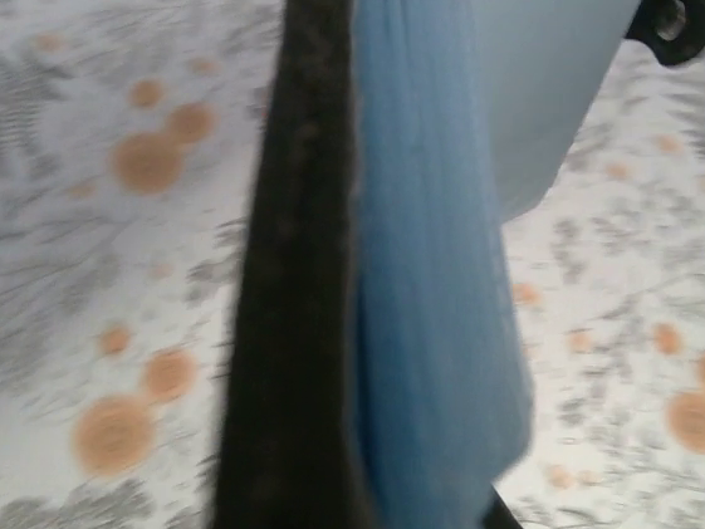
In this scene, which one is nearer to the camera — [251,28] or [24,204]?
[24,204]

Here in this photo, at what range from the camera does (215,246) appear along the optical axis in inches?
13.81

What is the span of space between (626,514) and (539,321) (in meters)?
0.126

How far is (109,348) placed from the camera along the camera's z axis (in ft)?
1.054

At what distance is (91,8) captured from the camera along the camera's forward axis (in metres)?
0.403

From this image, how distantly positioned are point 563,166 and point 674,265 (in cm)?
10.9

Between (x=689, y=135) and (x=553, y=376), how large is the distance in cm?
25.1

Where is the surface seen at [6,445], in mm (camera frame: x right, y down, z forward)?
(-184, 96, 297)

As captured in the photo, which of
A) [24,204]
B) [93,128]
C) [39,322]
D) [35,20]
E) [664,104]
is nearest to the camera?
[39,322]

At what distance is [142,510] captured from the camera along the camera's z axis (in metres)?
0.294

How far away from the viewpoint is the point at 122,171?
0.361 metres

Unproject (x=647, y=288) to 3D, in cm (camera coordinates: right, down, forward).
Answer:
(21.2, 1.7, 38.1)

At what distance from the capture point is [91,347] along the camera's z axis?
0.320 meters

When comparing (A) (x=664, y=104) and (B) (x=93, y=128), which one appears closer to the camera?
(B) (x=93, y=128)

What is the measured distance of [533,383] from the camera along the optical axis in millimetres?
346

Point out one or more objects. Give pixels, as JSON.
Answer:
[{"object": "pale housing", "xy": [543, 65]}, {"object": "holder", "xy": [430, 329]}]

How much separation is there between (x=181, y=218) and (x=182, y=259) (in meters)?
0.029

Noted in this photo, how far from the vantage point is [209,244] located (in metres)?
0.351
